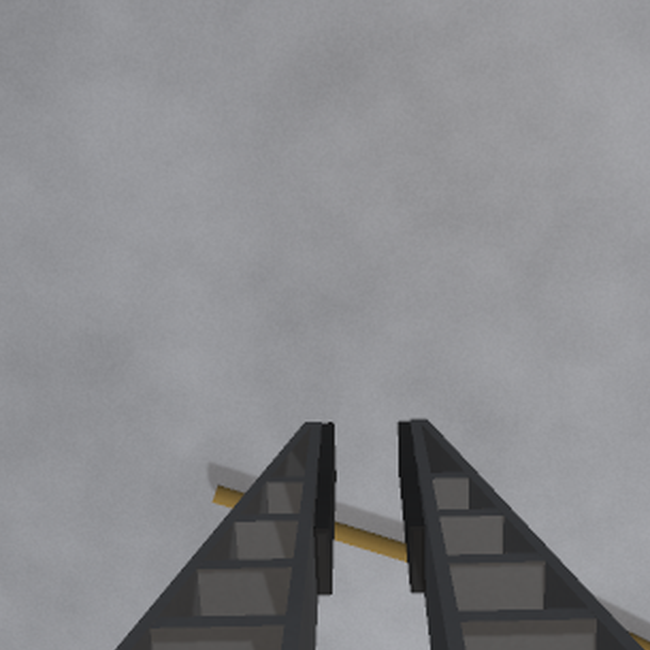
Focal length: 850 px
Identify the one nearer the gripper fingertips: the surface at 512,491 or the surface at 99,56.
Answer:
The surface at 512,491.
